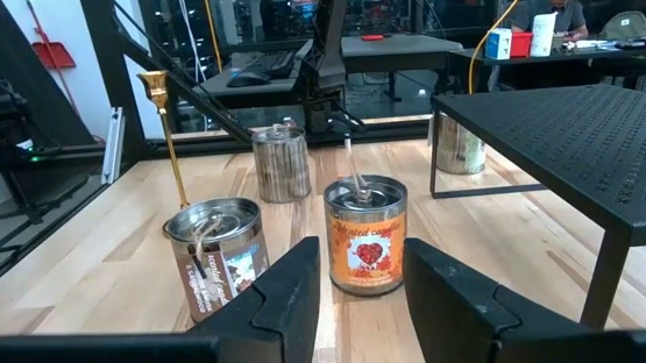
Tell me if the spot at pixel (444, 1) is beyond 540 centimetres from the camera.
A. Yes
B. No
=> B
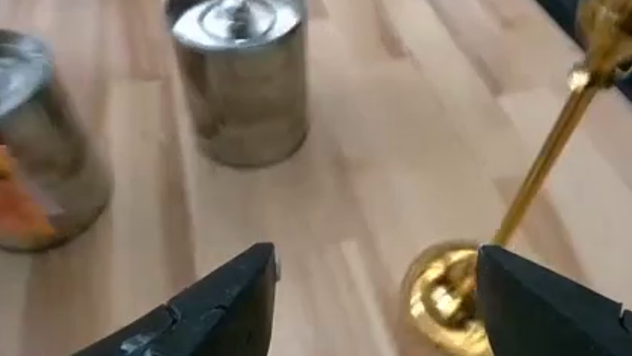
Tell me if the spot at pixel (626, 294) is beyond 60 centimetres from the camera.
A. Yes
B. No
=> B
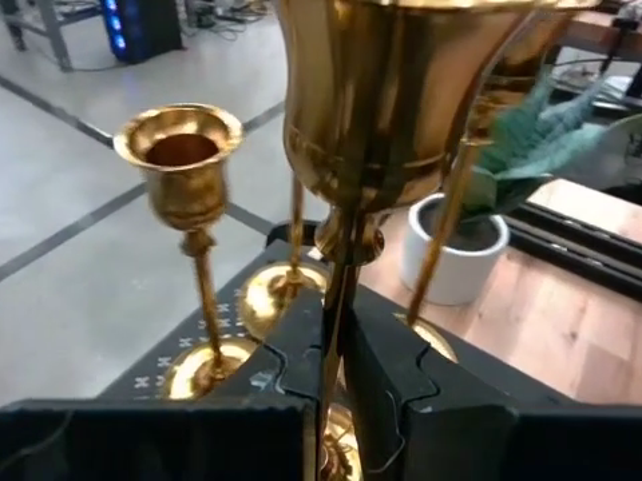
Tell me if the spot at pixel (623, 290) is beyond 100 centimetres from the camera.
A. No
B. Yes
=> A
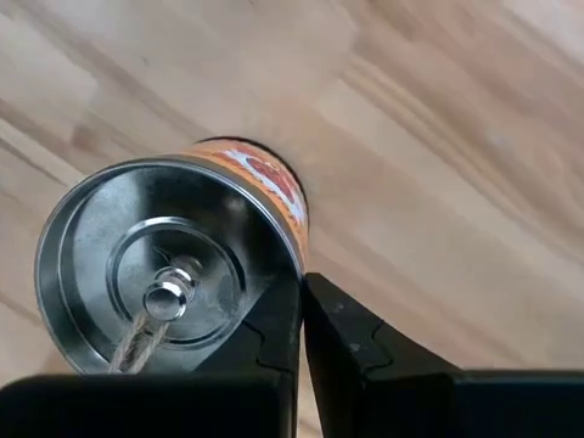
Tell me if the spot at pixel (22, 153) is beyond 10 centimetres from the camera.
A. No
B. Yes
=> B
